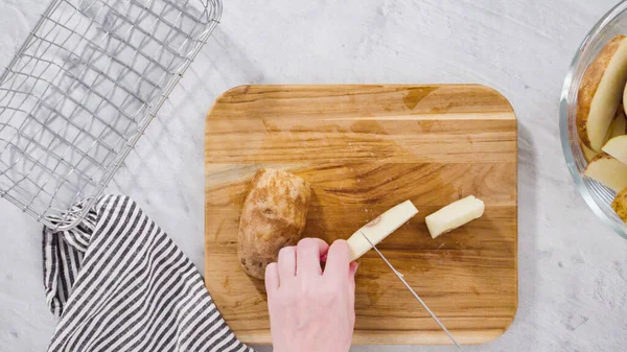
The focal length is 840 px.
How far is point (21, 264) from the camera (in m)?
0.897
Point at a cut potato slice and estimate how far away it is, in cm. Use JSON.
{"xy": [380, 229], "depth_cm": 82.3}
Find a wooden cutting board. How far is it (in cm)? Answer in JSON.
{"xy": [365, 185], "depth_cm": 85.6}
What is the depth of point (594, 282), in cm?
88.8
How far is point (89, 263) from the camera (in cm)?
85.0
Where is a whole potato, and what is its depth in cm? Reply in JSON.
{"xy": [271, 218], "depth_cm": 81.4}
